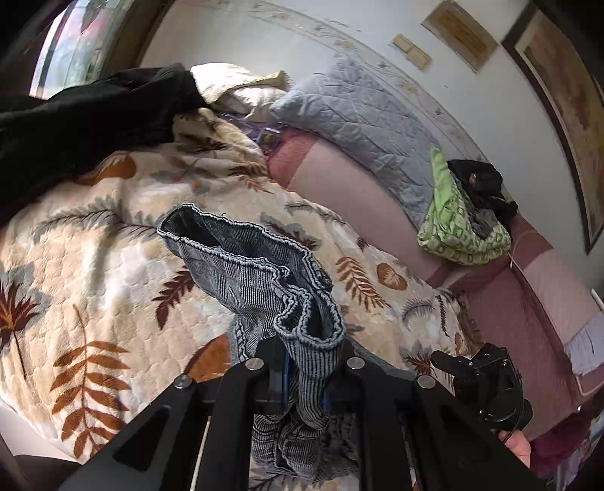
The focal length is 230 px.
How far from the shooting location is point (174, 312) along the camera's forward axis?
0.23 metres

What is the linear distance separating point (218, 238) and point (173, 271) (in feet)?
0.55

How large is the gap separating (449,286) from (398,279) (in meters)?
0.39

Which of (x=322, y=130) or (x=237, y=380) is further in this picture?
(x=322, y=130)

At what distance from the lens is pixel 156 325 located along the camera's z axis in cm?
20.1

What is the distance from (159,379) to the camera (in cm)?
16.7

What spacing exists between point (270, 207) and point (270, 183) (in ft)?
0.45

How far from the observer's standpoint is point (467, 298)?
79.2 cm

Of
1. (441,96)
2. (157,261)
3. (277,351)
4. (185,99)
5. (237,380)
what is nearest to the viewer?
(237,380)

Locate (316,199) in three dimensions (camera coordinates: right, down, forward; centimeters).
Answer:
(4.8, -18.1, 68.2)

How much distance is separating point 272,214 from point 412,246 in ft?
1.68

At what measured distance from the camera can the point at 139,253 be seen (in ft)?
0.78

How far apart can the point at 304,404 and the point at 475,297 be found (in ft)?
3.45

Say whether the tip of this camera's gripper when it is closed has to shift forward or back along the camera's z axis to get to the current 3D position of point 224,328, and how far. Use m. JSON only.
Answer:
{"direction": "forward", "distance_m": 0.123}

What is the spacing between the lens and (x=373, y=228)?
720 millimetres

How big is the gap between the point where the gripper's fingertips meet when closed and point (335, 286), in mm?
321

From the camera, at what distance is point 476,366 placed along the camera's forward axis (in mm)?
145

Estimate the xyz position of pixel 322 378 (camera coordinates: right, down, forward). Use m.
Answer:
(0.009, 0.048, 0.086)

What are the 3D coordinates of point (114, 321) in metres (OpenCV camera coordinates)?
(-0.186, 0.061, 0.171)

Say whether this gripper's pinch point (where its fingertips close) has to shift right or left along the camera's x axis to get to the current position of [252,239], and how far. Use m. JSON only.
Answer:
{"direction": "left", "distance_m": 0.027}

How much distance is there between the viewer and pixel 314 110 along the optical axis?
0.56m

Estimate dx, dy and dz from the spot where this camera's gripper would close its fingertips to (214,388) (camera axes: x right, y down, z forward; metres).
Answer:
(-0.032, 0.013, -0.057)

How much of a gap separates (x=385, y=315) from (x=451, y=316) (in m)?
0.49

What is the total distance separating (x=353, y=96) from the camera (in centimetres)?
57.9

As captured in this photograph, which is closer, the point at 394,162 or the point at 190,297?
the point at 190,297

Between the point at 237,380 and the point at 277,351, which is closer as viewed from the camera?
the point at 237,380

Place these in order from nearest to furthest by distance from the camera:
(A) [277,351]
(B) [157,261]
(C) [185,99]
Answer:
(A) [277,351]
(B) [157,261]
(C) [185,99]
